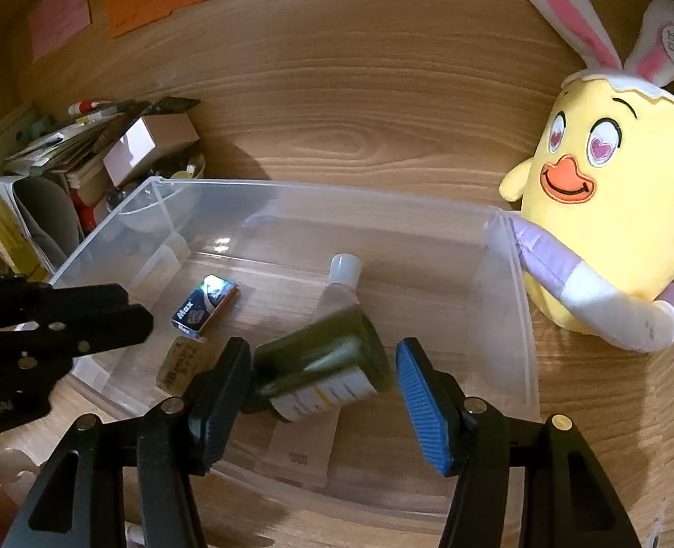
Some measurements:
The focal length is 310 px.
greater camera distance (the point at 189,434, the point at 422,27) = point at 422,27
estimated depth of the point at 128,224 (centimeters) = 19.2
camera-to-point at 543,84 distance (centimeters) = 17.9
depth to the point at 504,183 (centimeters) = 24.3
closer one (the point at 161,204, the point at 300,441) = point at 300,441
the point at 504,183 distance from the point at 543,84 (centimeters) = 10.0
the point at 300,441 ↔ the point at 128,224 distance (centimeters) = 19.0
